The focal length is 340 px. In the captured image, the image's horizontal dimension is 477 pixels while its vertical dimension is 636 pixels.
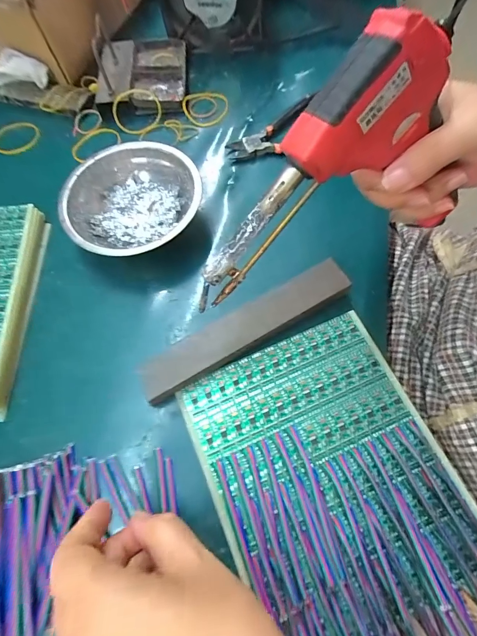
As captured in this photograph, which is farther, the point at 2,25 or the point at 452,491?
the point at 2,25

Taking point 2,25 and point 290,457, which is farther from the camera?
point 2,25

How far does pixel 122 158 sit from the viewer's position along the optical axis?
333 mm

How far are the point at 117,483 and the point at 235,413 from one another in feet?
0.329

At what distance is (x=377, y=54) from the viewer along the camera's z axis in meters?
0.159

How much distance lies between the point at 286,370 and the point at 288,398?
23 mm

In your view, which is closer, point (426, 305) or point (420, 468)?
point (420, 468)

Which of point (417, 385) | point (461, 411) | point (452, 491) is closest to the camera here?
point (452, 491)

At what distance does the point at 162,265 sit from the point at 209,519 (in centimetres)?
22.0

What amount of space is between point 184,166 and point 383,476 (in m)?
0.309

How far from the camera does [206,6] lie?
1.283 feet

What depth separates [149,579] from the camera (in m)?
0.144

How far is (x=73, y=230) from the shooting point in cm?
29.3

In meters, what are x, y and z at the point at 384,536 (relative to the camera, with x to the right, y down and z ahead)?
(0.098, 0.148, 0.228)

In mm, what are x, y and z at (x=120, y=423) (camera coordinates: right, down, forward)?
(-94, 84, 268)

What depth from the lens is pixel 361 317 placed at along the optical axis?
293 millimetres

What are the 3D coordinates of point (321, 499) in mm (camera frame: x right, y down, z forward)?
(59, 128, 239)

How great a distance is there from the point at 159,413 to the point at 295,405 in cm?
10.8

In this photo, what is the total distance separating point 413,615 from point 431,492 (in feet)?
0.240

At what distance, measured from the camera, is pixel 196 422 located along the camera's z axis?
0.865 feet

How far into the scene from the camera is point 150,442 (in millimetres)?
260

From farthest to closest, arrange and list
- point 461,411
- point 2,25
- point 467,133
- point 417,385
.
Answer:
point 2,25, point 417,385, point 461,411, point 467,133

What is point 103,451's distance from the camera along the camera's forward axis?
0.849 ft
